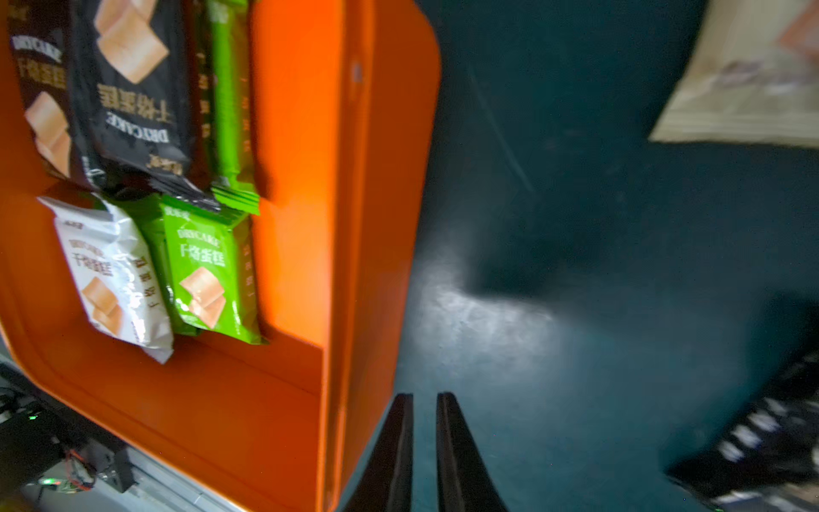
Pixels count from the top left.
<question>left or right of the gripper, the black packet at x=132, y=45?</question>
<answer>Left</answer>
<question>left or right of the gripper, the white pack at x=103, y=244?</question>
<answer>Left</answer>
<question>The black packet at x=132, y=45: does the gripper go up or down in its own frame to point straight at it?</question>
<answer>Up</answer>
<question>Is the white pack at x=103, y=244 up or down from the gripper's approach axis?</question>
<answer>Up</answer>
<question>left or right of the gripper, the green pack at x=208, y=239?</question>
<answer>Left</answer>
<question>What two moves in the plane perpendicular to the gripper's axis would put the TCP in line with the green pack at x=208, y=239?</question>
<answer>Left: 10.5 cm / up: 3.1 cm</answer>
